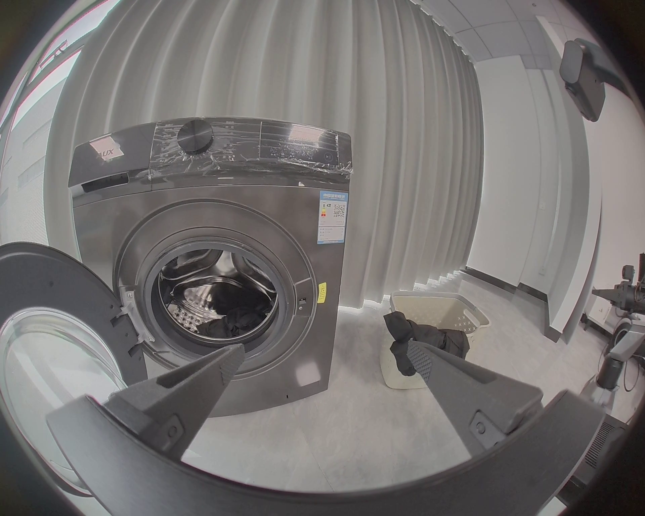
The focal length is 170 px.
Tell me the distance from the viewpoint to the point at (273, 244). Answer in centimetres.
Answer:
33.3 centimeters
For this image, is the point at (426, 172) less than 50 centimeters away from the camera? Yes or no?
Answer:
no
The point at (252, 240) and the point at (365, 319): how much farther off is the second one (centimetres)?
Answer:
72.8 centimeters
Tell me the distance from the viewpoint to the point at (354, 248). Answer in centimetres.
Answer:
100.4 centimeters
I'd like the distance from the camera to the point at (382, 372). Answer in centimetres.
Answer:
65.9 centimeters
